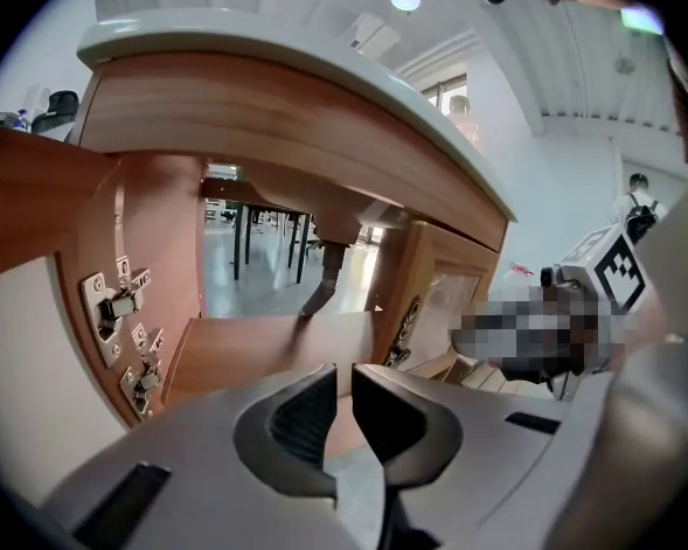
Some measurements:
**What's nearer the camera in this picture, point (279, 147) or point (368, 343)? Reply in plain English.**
Between point (279, 147) and point (368, 343), the one that comes first in depth is point (279, 147).

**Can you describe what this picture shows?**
A wide-angle view shows dark gripper jaws in front of an open wooden cabinet with metal hinges and a pale top, in a bright room with a person wearing a backpack in the background.

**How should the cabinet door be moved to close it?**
Swing it gently on its hinges, keeping fingers clear.

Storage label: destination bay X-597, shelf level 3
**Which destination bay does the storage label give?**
Bay X-597.

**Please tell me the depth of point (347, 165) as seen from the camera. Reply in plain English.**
Point (347, 165) has a depth from the camera of 0.109 metres.

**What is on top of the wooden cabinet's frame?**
A pale countertop sits on top of the wooden frame.

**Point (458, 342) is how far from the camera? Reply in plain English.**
Point (458, 342) appears at a camera distance of 0.148 metres.

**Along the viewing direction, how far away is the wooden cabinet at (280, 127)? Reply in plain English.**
Seen from the camera, the wooden cabinet at (280, 127) lies at a depth of 0.082 metres.

